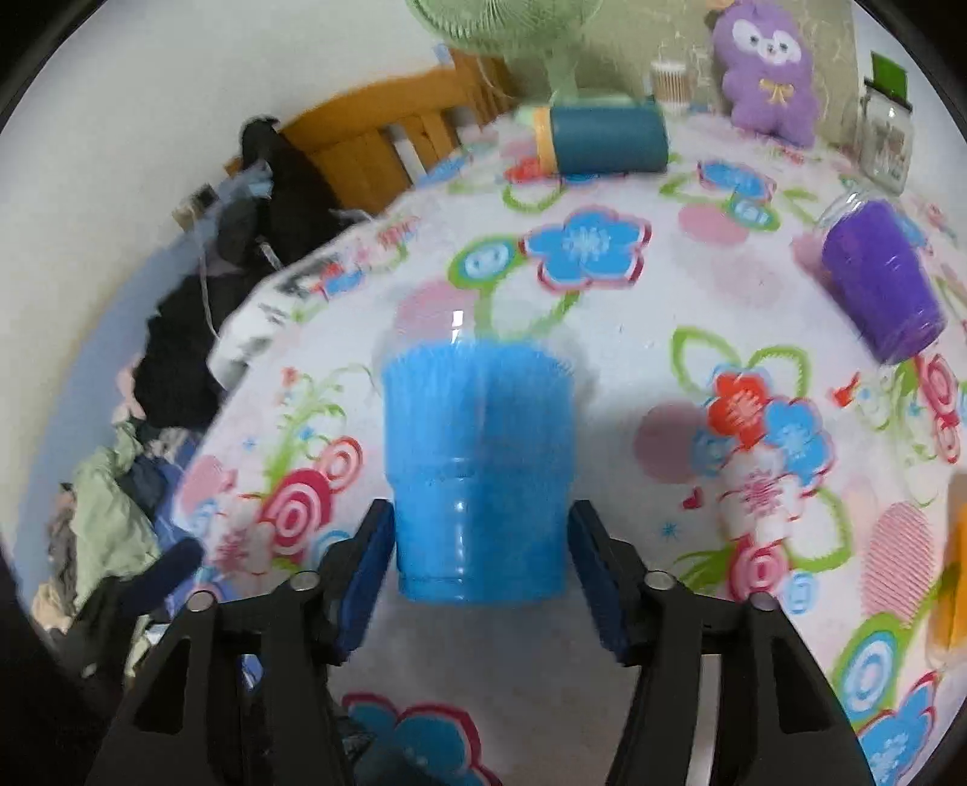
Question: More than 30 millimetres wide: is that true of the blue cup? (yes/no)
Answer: Yes

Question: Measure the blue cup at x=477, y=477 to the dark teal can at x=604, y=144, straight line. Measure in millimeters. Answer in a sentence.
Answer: The distance separating the blue cup and the dark teal can is roughly 286 millimetres.

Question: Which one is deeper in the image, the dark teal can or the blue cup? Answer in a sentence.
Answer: Of the two, the blue cup and the dark teal can, the farther is the dark teal can.

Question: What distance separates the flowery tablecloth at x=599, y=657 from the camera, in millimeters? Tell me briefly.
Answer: The flowery tablecloth sits 105 millimetres from the camera.

